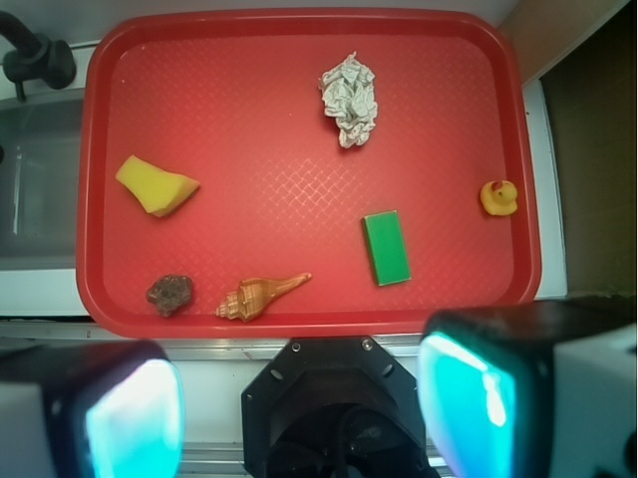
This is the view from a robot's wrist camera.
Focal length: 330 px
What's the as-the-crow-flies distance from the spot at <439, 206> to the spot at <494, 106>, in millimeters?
approx. 119 millimeters
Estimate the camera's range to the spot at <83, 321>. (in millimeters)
approx. 285 millimeters
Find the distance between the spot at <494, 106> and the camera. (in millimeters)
approx. 308 millimeters
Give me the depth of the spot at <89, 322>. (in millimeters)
approx. 284 millimeters
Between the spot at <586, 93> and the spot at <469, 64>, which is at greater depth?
the spot at <469, 64>
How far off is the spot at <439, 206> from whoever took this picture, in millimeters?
approx. 298 millimeters
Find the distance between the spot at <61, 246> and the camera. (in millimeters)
approx. 289 millimeters
